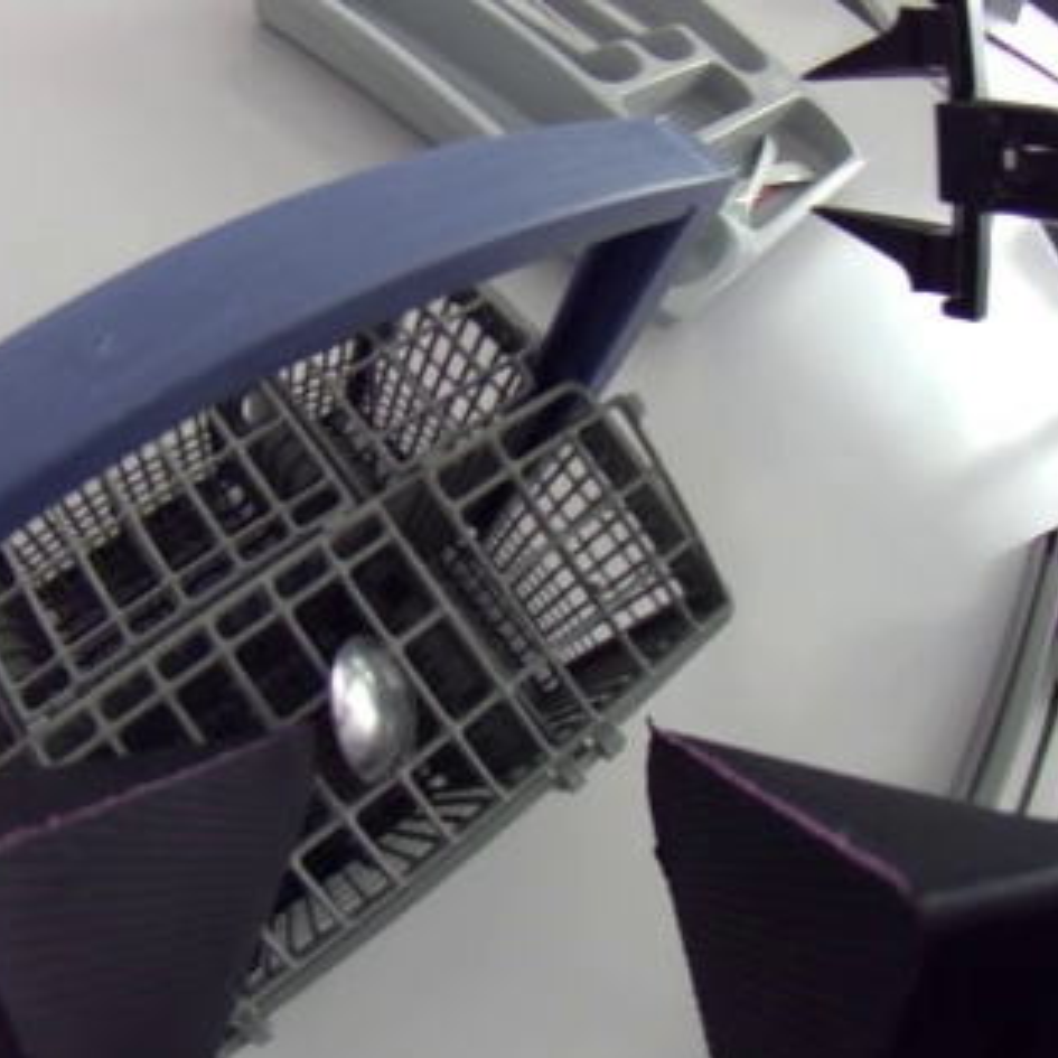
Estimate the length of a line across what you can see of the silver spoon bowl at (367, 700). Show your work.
Actual size: about 2.7 cm
Opposite edges: (358, 640), (386, 782)
Apparent size = sqrt((386 - 358)^2 + (782 - 640)^2) = 145 px
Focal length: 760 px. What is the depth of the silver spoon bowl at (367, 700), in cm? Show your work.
Depth = focal length * actual size / apparent size = 760 * 2.7 / 145 = 14.2 cm
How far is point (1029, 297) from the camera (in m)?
0.527
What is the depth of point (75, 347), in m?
0.060
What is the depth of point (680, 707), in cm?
30.7
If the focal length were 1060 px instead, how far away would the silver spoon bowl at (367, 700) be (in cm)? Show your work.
Depth = focal length * actual size / apparent size = 1060 * 2.7 / 145 = 19.7 cm
